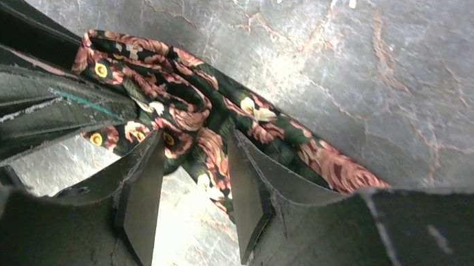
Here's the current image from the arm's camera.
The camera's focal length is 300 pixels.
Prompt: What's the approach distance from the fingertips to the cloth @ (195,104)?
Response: 1.3 cm

